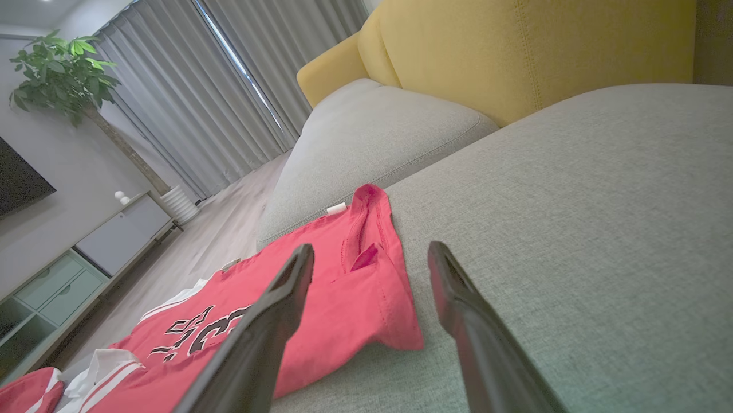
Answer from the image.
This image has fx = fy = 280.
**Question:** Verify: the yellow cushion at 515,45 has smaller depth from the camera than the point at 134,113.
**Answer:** yes

